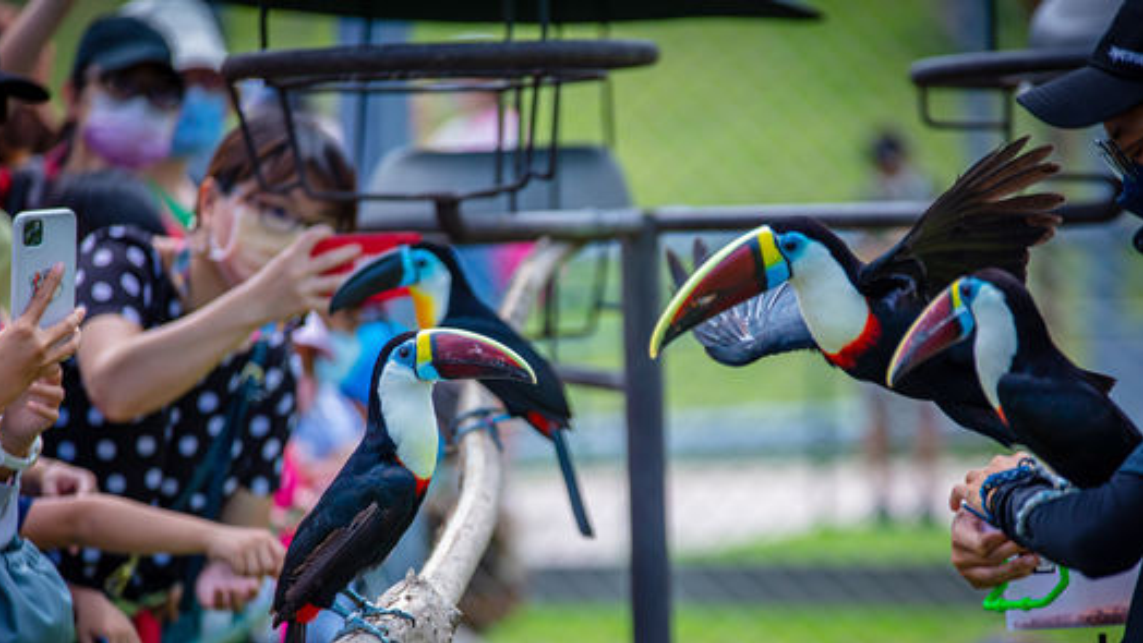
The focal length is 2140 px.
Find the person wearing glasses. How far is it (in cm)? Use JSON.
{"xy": [105, 114], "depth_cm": 354.6}
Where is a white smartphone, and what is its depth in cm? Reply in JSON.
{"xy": [40, 258], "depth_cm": 255.9}
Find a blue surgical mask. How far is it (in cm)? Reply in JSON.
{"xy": [199, 125], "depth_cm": 382.4}
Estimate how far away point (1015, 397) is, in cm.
239.2
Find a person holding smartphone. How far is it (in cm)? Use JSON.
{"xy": [199, 356], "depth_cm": 288.0}
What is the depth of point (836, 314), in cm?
252.9
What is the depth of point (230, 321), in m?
2.849
